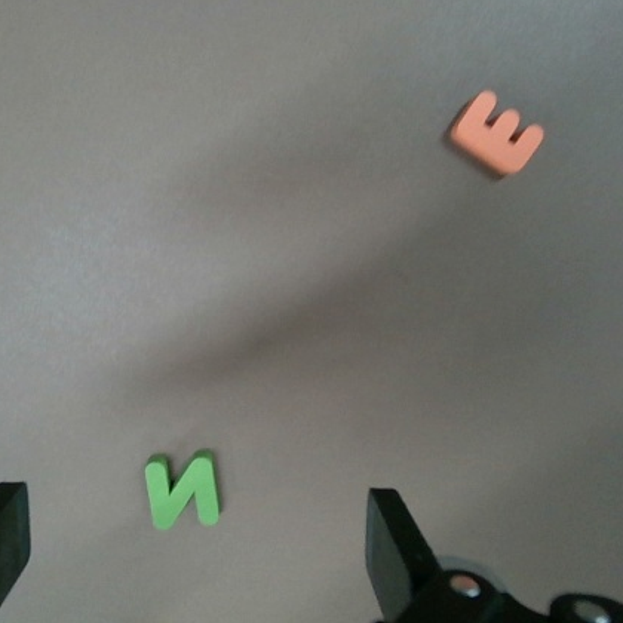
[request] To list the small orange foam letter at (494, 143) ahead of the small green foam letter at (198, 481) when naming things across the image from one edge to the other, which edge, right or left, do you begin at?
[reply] right
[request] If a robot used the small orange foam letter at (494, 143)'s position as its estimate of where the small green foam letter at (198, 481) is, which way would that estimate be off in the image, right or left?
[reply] right
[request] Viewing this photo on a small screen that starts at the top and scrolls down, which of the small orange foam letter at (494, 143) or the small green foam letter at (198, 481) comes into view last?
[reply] the small green foam letter
